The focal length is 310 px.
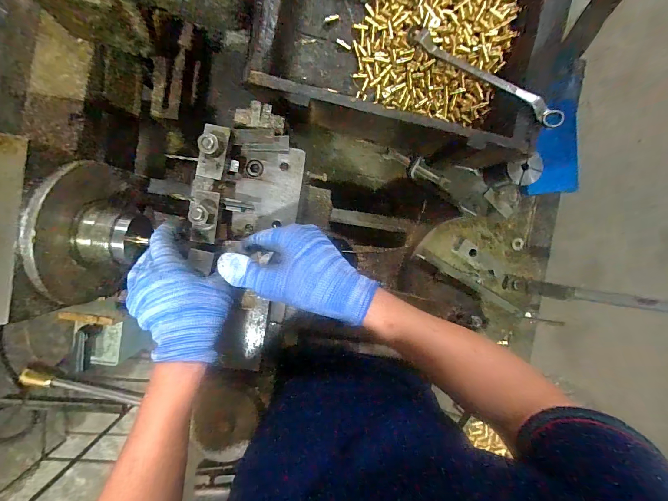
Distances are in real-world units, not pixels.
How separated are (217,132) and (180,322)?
0.188m

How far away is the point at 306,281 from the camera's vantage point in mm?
260

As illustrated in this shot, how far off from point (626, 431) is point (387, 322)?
0.189 metres

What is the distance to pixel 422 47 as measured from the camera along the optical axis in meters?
0.488

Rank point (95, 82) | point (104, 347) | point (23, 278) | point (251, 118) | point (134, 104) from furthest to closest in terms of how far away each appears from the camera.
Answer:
point (104, 347) → point (134, 104) → point (95, 82) → point (251, 118) → point (23, 278)

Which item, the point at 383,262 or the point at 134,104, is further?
the point at 134,104

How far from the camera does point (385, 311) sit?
283 millimetres

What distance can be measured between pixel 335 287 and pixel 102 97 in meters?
0.465

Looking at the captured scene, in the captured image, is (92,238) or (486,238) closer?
(92,238)

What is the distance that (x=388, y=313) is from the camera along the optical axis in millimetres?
284

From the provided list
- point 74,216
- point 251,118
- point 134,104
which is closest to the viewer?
point 74,216

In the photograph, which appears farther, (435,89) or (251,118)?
(435,89)

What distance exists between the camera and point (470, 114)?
0.497 metres

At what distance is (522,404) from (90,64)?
2.124 ft

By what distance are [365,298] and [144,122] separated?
20.86 inches

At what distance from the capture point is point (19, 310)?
0.264 meters

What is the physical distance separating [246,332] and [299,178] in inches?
8.28

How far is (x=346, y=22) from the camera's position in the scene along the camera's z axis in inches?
19.99

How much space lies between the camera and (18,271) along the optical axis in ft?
0.849

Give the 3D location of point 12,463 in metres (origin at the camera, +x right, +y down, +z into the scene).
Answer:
(-1.291, 0.854, 1.230)

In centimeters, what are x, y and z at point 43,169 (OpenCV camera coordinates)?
(-24.9, -7.0, 26.3)

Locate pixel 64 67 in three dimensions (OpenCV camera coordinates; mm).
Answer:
(-372, -252, 422)

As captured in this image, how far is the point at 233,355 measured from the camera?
402 mm
